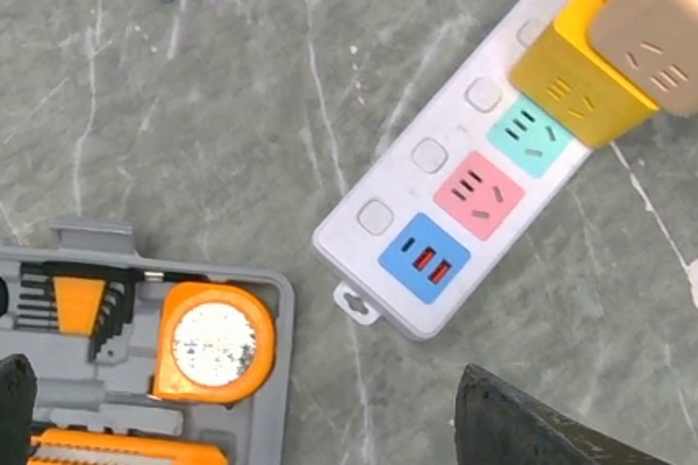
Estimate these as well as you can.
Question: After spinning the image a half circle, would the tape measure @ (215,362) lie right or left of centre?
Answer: right

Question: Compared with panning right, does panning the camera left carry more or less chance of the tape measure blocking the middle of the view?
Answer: more

